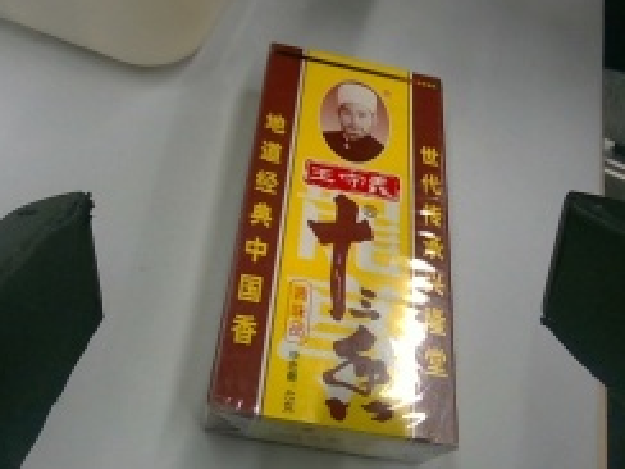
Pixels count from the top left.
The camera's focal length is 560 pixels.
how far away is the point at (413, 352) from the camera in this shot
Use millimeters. Somewhere near 136 millimeters.
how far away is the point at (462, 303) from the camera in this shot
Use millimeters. Somewhere near 176 millimeters.
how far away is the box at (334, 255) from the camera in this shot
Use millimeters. Somewhere near 145 millimeters.
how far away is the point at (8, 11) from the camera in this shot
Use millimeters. Somewhere near 179 millimeters.
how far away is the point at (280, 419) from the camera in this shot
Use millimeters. Somewhere near 121 millimeters.
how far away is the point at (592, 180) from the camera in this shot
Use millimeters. Somewhere near 218 millimeters.
